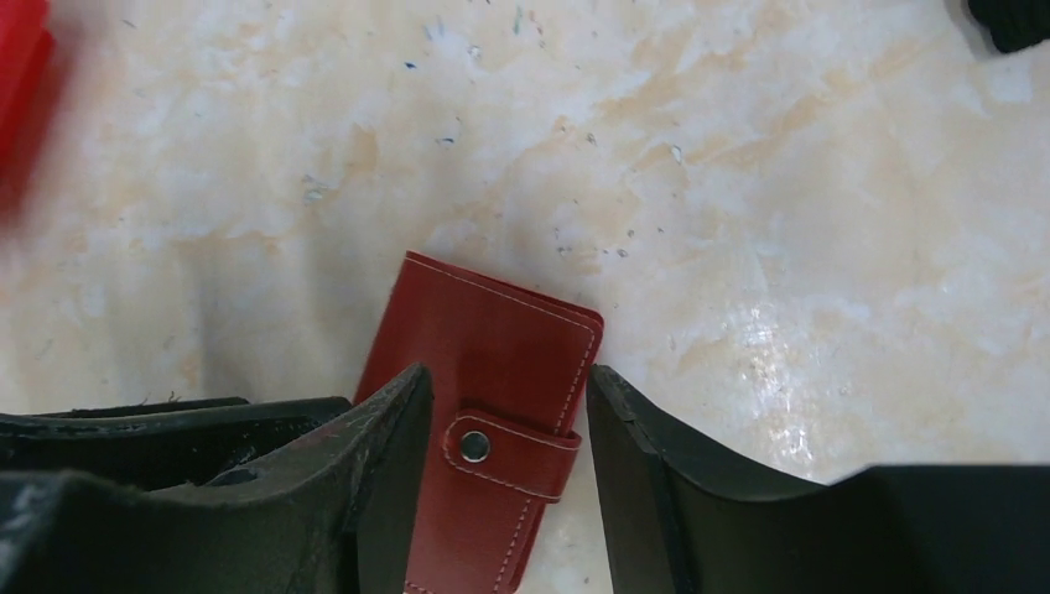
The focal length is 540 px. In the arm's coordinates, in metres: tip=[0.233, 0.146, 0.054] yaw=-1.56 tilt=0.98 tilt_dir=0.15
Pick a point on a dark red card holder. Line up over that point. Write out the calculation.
Dark red card holder: pixel (504, 340)
Going straight down, the gripper lands at: (528, 371)
Offset right in the picture ≈ -0.009 m
Offset up in the picture ≈ 0.010 m
Picture right, in the arm's axes = (cos(yaw), sin(yaw)) = (cos(-1.56), sin(-1.56)) = (0.011, -1.000)
Picture up, in the arm's axes = (-sin(yaw), cos(yaw)) = (1.000, 0.011)
Move = offset right × picture right + offset up × picture up = -0.009 × (0.011, -1.000) + 0.010 × (1.000, 0.011) = (0.010, 0.009) m
Goal = tip + move = (0.233, 0.146) + (0.010, 0.009) = (0.243, 0.155) m
Distance to move = √(0.010² + 0.009²) = 0.013 m
Lined up before moving (within 0.02 m)? 0.013 < 0.02, so yes
